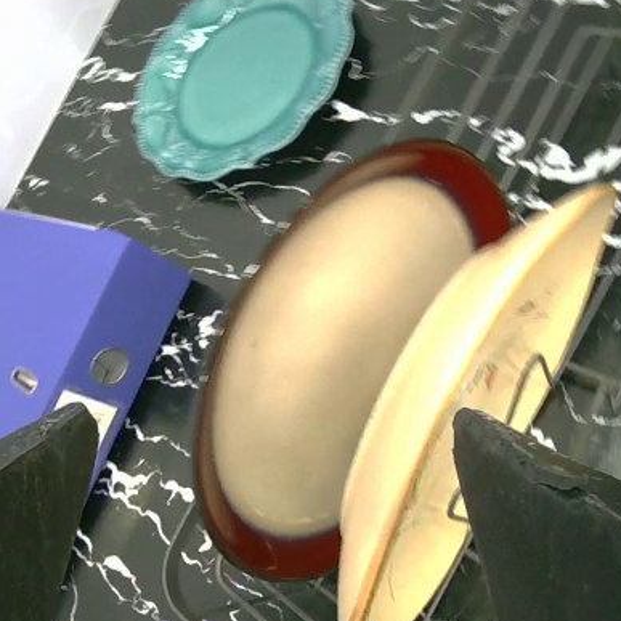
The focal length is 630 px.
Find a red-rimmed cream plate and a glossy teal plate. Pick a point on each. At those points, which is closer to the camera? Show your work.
Red-rimmed cream plate: at (332, 305), depth ≈ 24.9 cm
Glossy teal plate: at (239, 73), depth ≈ 52.0 cm
Comparison: 24.9 < 52.0
Closer to the camera: red-rimmed cream plate
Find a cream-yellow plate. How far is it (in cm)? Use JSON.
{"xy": [397, 472], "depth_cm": 16.4}
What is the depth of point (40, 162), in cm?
63.5
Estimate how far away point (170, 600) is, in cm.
40.9
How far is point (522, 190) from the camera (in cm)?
38.1
